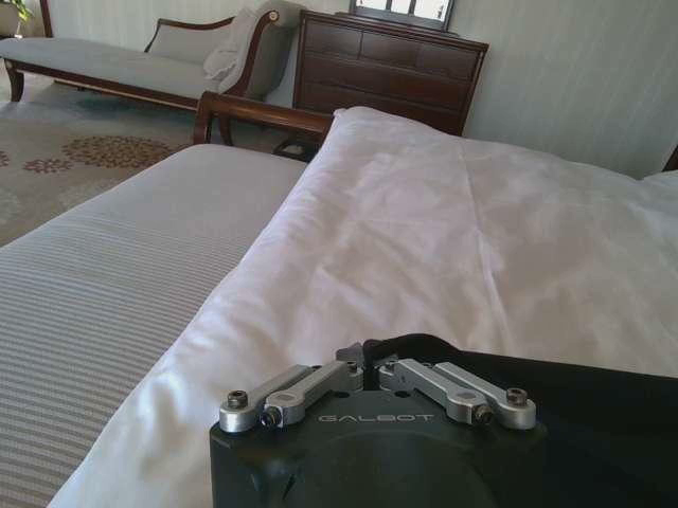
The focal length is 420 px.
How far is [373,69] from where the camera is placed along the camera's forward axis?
264.2 cm

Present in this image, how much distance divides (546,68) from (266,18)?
193.2cm

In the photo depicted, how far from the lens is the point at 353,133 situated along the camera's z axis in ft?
3.566

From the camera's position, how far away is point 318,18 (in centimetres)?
255.5

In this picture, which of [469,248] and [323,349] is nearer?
[323,349]

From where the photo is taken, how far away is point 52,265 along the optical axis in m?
0.693

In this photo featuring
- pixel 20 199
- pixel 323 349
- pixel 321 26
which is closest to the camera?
pixel 323 349

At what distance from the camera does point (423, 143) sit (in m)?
1.081

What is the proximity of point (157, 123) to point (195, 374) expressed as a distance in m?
3.071

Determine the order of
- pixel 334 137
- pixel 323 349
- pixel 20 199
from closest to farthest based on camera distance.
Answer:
pixel 323 349
pixel 334 137
pixel 20 199

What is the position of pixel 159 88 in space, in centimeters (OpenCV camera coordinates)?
(-116.1, -109.4, 266.2)

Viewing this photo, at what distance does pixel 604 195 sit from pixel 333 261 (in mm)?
788

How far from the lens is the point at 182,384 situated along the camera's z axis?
1.085ft

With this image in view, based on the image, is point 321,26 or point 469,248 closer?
point 469,248

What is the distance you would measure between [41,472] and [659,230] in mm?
1045

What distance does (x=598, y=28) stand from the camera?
2.739 m

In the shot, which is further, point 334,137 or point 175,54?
point 175,54

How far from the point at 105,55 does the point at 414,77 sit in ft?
6.921

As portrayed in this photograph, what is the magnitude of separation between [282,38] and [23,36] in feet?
11.115

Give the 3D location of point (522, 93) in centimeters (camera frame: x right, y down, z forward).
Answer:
(131.4, -119.2, 299.1)

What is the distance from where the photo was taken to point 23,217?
5.335 feet

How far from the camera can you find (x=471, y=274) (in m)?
0.539

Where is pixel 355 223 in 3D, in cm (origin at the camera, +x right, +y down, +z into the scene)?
(2.3, -5.3, 63.7)
